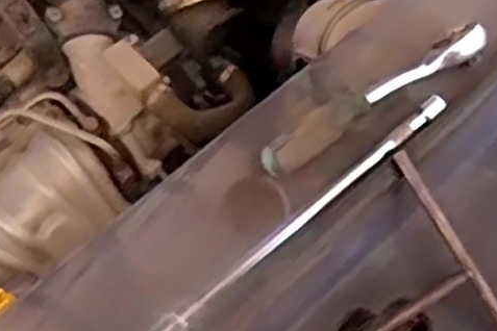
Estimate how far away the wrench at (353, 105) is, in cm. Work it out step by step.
Edge pixels: (262, 165), (485, 28)
Actual span parallel to the image plane ≈ 19.6 cm
Span in pixels = sqrt((485 - 262)^2 + (165 - 28)^2) = 262 px
Focal length ≈ 750 px
Distance = focal length * actual span / span in pixels = 750 * 19.6 / 262 = 56.1 cm
